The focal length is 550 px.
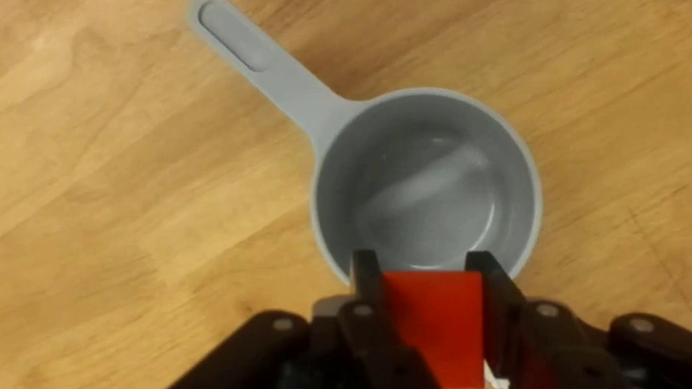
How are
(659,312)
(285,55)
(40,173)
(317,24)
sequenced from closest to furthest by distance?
(285,55) < (659,312) < (317,24) < (40,173)

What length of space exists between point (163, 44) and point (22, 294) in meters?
0.16

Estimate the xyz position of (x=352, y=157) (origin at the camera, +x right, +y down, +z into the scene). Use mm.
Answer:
(3, -16, 238)

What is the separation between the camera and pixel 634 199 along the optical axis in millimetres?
248

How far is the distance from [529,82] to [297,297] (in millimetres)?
151

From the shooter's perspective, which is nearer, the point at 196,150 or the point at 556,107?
the point at 556,107

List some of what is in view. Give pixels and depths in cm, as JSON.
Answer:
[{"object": "red block", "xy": [442, 332], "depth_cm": 14.9}, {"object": "cup", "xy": [424, 92], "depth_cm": 20.7}]

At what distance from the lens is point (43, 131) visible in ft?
1.00

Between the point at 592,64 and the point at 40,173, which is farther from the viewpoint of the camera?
the point at 40,173

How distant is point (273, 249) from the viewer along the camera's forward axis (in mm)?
277

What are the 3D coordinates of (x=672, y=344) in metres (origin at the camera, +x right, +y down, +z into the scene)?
(0.067, 0.031, 0.114)

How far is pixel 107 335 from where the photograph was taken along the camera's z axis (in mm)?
293

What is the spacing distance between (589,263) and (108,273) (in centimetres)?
24.5

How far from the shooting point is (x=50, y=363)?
0.980 feet

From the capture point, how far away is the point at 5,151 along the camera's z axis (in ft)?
1.01

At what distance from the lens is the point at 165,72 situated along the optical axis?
291mm

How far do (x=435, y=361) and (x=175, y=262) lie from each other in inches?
7.17

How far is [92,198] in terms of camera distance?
0.30 m
